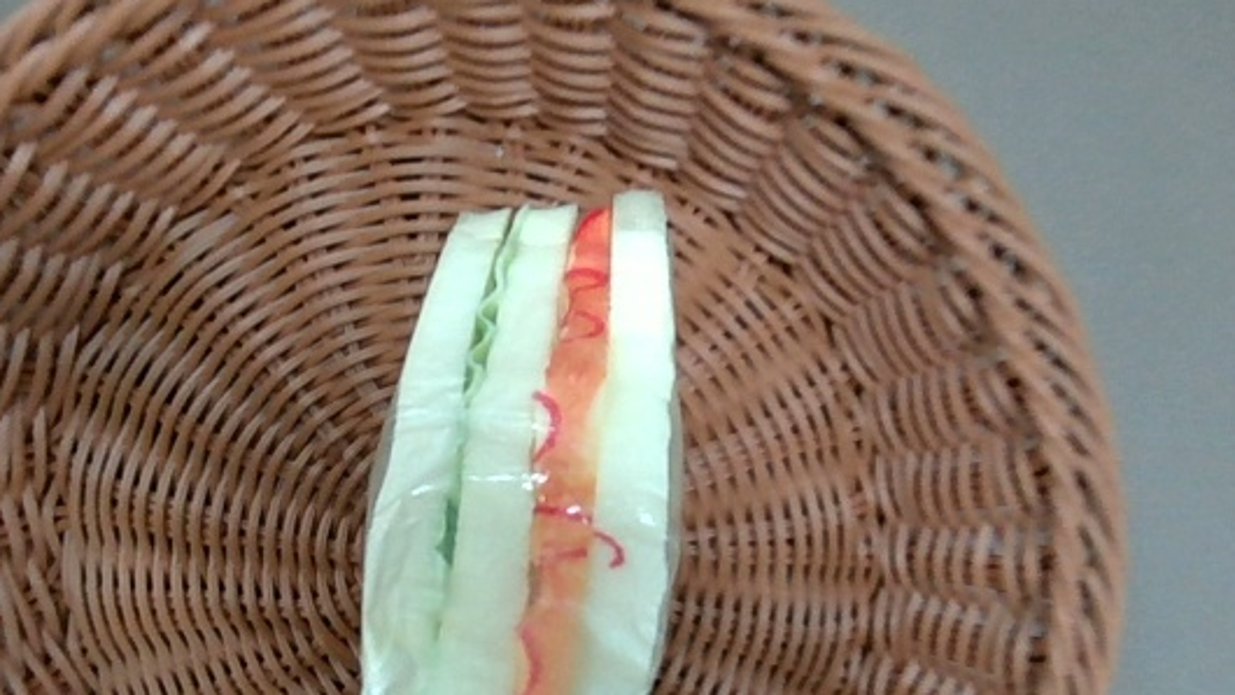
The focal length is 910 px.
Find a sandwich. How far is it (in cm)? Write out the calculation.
Position in the image: (523, 574)
Opposite edges: (364, 592), (672, 592)
Size in pixels = 672 − 364 = 308 px
Real size ≈ 4.8 cm
Depth = focal length × real size / size in pixels = 910 × 4.8 / 308 = 14.2 cm
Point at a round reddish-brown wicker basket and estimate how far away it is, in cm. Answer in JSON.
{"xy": [106, 411], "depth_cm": 23.5}
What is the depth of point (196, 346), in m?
0.231
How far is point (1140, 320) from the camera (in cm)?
24.4
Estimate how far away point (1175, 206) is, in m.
0.240
